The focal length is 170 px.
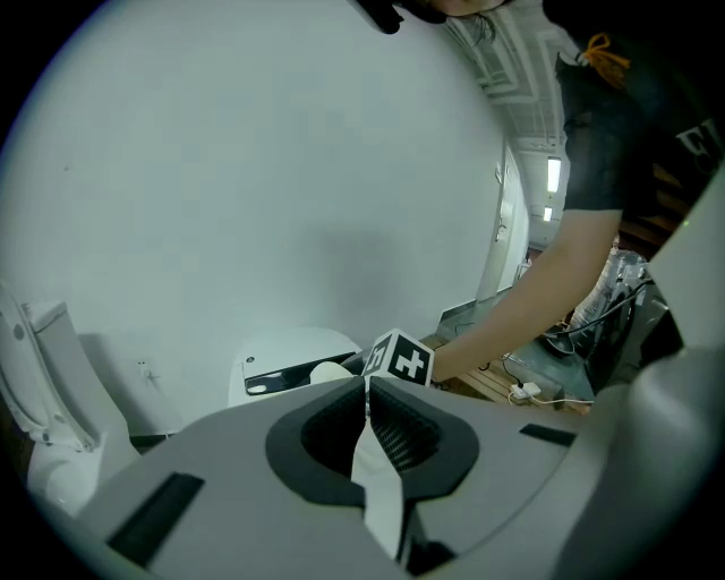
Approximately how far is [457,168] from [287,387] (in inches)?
56.96

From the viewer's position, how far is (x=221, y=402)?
19.53 inches

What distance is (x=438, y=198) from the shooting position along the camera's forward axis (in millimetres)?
890

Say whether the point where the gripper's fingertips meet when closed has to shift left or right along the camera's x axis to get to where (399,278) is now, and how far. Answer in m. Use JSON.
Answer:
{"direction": "right", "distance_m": 0.162}

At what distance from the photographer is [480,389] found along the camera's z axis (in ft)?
2.867

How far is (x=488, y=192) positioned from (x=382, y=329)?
1.691 meters

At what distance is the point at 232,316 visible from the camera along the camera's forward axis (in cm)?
46.7

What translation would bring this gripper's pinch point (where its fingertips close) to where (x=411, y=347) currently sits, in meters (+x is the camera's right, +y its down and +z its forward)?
(0.050, 0.018, 0.102)

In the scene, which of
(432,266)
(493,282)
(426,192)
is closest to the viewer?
(426,192)

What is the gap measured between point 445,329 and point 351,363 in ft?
4.300

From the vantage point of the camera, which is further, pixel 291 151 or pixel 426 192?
pixel 426 192

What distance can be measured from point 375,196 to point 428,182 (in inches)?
15.44

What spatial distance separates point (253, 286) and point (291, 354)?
0.244 metres

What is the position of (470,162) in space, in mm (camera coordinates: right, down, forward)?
(802, -1001, 1012)

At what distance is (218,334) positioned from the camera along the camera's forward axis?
1.470 feet

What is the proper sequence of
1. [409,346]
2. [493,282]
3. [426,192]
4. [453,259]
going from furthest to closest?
[493,282] > [453,259] > [426,192] > [409,346]

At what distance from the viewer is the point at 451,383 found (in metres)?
1.010

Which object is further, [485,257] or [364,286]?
[485,257]

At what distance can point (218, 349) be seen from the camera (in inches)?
17.99

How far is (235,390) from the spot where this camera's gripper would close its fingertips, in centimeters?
42.2

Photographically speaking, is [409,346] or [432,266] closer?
[409,346]

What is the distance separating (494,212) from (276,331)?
228.4 centimetres

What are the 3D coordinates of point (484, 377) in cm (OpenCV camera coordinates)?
(80.4, 58.8, 96.4)

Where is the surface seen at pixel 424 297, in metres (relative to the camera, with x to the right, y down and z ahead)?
(0.379, 0.036, 1.093)

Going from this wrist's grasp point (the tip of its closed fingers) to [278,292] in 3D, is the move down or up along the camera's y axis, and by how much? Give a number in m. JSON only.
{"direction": "up", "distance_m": 0.051}

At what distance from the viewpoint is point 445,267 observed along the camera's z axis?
1157mm

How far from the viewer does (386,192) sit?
2.188 feet
